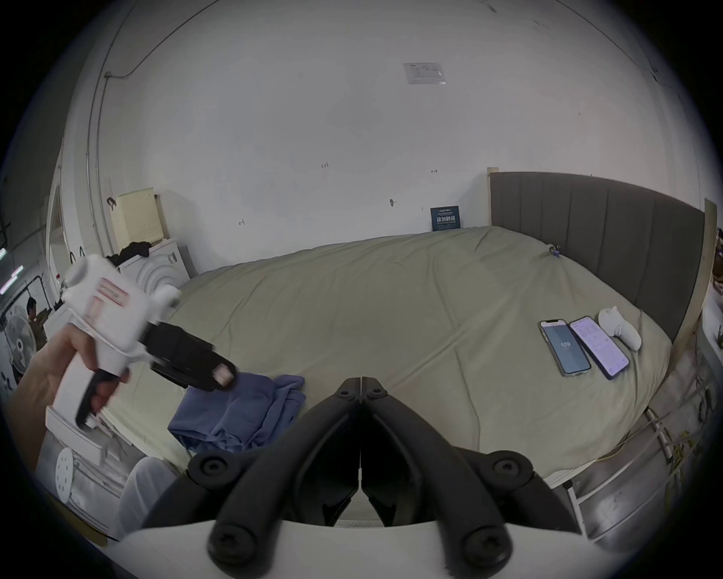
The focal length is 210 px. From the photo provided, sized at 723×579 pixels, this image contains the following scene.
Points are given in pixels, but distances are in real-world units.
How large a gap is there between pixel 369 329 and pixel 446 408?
0.232 metres

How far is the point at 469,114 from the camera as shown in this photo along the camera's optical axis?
85.6cm

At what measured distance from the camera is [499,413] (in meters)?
0.223

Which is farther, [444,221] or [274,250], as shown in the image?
[274,250]

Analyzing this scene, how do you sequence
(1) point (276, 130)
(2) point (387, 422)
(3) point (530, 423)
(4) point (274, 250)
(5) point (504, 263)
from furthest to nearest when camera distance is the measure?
1. (4) point (274, 250)
2. (1) point (276, 130)
3. (5) point (504, 263)
4. (3) point (530, 423)
5. (2) point (387, 422)

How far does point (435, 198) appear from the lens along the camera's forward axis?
1.124m

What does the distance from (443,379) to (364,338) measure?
0.177 meters

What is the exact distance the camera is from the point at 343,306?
545 millimetres

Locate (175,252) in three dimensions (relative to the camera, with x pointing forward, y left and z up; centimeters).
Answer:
(118.3, 139.4, 27.9)

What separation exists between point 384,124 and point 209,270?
151.6cm

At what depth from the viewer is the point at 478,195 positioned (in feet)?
3.548

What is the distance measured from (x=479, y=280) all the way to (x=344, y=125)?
3.534ft

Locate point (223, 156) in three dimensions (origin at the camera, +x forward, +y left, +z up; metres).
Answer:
(1.041, 0.916, 0.884)

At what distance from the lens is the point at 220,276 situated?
1.081 m

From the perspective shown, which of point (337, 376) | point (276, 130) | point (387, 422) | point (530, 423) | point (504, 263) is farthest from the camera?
point (276, 130)

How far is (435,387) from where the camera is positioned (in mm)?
292

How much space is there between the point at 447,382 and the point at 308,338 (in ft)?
0.967

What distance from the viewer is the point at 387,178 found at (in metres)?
1.098

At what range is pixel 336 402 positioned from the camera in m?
0.083

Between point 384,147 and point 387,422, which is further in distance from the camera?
point 384,147

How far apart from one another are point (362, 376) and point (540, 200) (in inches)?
34.15

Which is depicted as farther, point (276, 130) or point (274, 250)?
point (274, 250)

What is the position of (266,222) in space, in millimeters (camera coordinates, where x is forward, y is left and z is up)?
(1245, 613, 434)
